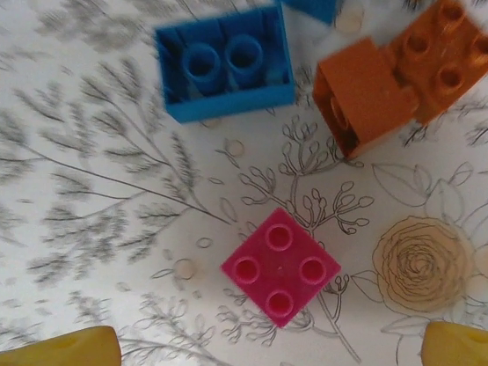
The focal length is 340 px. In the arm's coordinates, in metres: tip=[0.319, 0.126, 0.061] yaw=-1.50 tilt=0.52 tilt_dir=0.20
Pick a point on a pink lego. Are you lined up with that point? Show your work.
Pink lego: at (281, 267)
Where the gripper would land: (276, 319)
Offset right in the image: about 0.002 m
Offset up in the image: about 0.018 m
Image right, in the arm's axes = (cos(yaw), sin(yaw)) = (cos(-1.50), sin(-1.50)) = (0.071, -0.997)
Image up, in the arm's axes = (-sin(yaw), cos(yaw)) = (0.997, 0.071)
Move = offset right * image right + offset up * image up = 0.002 * (0.071, -0.997) + 0.018 * (0.997, 0.071) = (0.018, -0.001) m
New position = tip + move = (0.319, 0.126) + (0.018, -0.001) = (0.337, 0.125) m
Length of the move = sqrt(0.018^2 + (-0.001)^2) = 0.018 m
Lined up (within 0.02 m)? 0.018 < 0.02, so yes
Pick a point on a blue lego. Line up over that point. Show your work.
Blue lego: at (225, 62)
Where the gripper would land: (276, 319)
Offset right in the image: about -0.018 m
Offset up in the image: about 0.097 m
Image right, in the arm's axes = (cos(yaw), sin(yaw)) = (cos(-1.50), sin(-1.50)) = (0.071, -0.997)
Image up, in the arm's axes = (-sin(yaw), cos(yaw)) = (0.997, 0.071)
Move = offset right * image right + offset up * image up = -0.018 * (0.071, -0.997) + 0.097 * (0.997, 0.071) = (0.095, 0.025) m
New position = tip + move = (0.319, 0.126) + (0.095, 0.025) = (0.414, 0.151) m
Length of the move = sqrt(0.095^2 + 0.025^2) = 0.098 m
Lined up to begin with (within 0.02 m)? 0.098 >= 0.02, so no
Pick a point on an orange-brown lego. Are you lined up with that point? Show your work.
Orange-brown lego: at (405, 74)
Where the gripper would land: (276, 319)
Offset right in the image: about 0.047 m
Offset up in the image: about 0.083 m
Image right, in the arm's axes = (cos(yaw), sin(yaw)) = (cos(-1.50), sin(-1.50)) = (0.071, -0.997)
Image up, in the arm's axes = (-sin(yaw), cos(yaw)) = (0.997, 0.071)
Move = offset right * image right + offset up * image up = 0.047 * (0.071, -0.997) + 0.083 * (0.997, 0.071) = (0.086, -0.041) m
New position = tip + move = (0.319, 0.126) + (0.086, -0.041) = (0.405, 0.085) m
Length of the move = sqrt(0.086^2 + (-0.041)^2) = 0.095 m
Lined up (within 0.02 m)? 0.095 >= 0.02, so no
